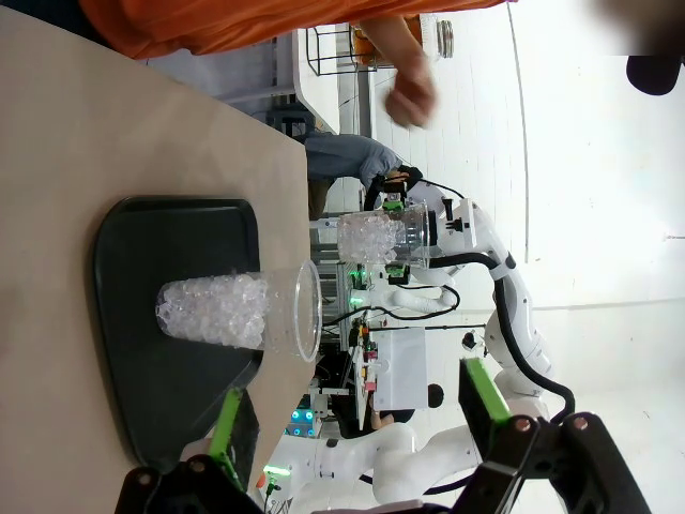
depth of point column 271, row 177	25.7 inches
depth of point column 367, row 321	118.7 inches
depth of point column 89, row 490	9.0 inches
